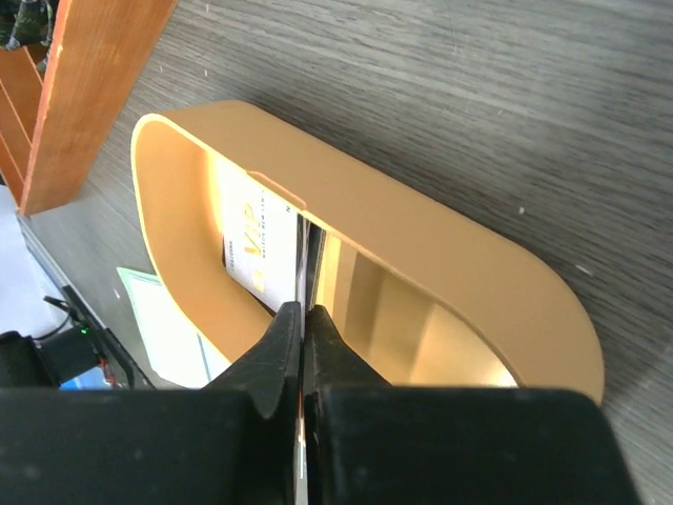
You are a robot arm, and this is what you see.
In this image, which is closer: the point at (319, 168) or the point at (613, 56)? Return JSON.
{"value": "point at (613, 56)"}

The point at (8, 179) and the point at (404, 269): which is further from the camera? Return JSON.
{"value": "point at (8, 179)"}

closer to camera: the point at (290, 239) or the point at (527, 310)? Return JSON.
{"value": "point at (527, 310)"}

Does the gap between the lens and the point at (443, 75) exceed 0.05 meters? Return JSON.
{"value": true}

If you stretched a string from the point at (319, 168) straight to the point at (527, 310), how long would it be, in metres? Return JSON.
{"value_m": 0.071}

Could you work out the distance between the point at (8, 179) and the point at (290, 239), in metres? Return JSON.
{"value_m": 0.384}

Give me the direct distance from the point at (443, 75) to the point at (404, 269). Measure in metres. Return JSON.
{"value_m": 0.058}

